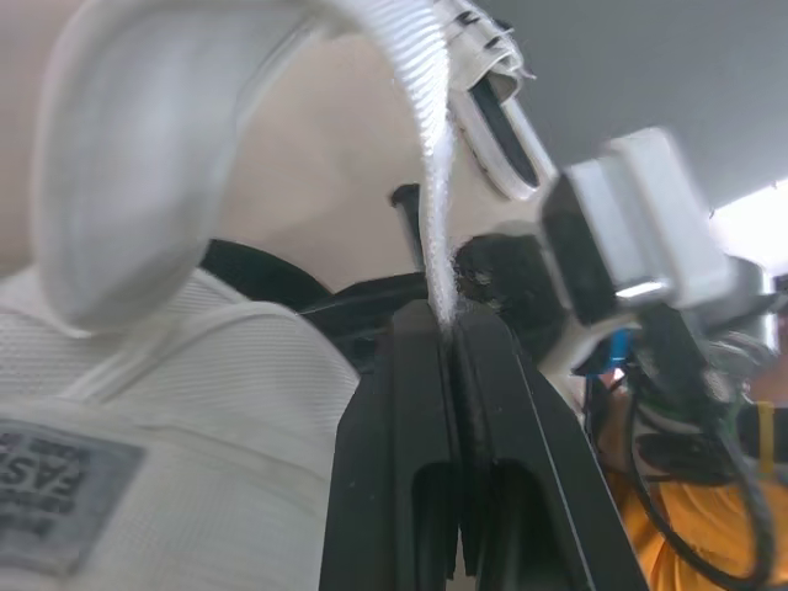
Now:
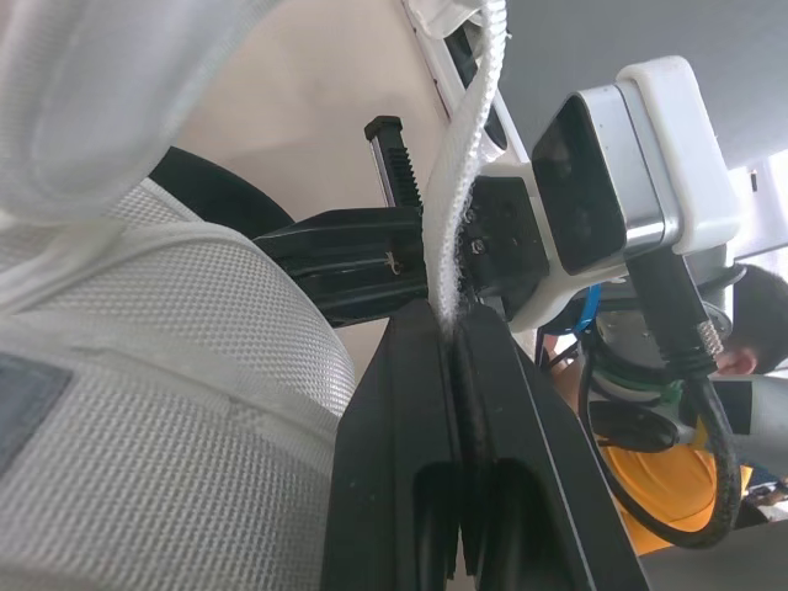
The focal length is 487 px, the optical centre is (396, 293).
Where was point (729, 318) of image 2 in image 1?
[771, 348]
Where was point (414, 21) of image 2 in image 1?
hidden
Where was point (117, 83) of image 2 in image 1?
[161, 217]
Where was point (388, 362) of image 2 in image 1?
on the gripper
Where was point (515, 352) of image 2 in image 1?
on the gripper
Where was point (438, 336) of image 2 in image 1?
on the gripper
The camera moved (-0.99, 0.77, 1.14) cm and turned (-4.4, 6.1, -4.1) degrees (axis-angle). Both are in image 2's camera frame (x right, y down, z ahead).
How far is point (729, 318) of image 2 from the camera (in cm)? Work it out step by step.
Same point in image 1: (771, 348)
Lens distortion: small
Without the rotation = (771, 348) rotated by (4.4, -6.1, 4.1) degrees = (689, 331)
Shift in x = 689 − 729 = -40 px
Pixels from centre = 689 − 396 = 293 px
Depth = (focal length × move right − pixels from centre × move ahead) ÷ shift = (487 × (-0.99) − 293 × 1.14) ÷ (-40) = (-482.13 − 334.02) ÷ (-40) = -816.15 ÷ (-40) = 20.4 cm
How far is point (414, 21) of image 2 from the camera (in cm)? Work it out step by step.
Same point in image 1: hidden, so can't triangulate
Depth ≈ 42.0 cm
